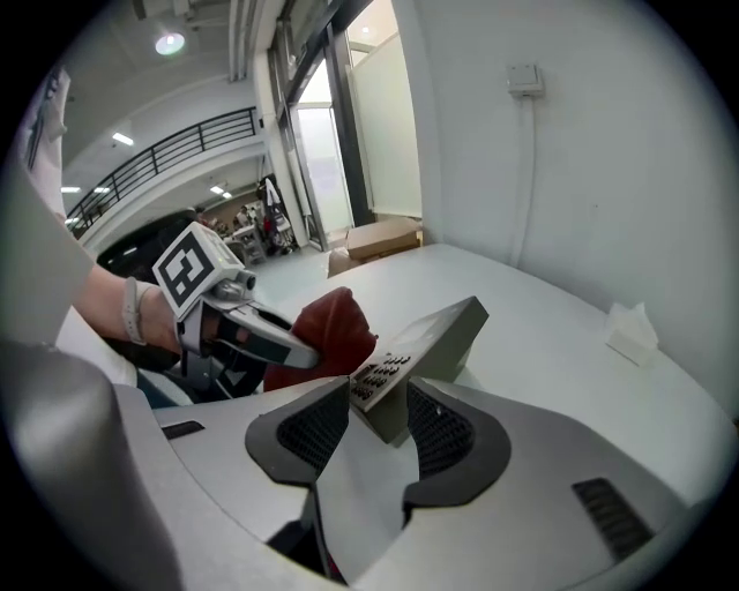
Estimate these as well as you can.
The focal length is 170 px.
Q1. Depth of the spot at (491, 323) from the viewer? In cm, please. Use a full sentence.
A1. The spot at (491, 323) lies at roughly 29.3 centimeters from the camera.

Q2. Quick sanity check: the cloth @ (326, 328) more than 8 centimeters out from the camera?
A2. yes

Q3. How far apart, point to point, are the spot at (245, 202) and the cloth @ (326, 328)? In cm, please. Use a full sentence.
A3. A string stretched from the spot at (245, 202) to the cloth @ (326, 328) would measure 473.8 centimeters.

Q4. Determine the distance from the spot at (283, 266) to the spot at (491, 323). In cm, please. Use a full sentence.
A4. The Euclidean distance from the spot at (283, 266) to the spot at (491, 323) measures 324.7 centimeters.

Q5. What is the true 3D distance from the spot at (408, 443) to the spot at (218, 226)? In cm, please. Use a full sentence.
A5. The 3D distance between the spot at (408, 443) and the spot at (218, 226) comes to 485.4 centimeters.

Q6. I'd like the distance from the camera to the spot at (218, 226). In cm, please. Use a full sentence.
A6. From the look of it, the spot at (218, 226) is 299.5 centimeters from the camera.

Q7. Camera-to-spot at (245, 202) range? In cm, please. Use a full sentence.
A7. The distance from the camera to the spot at (245, 202) is 319.3 centimeters.

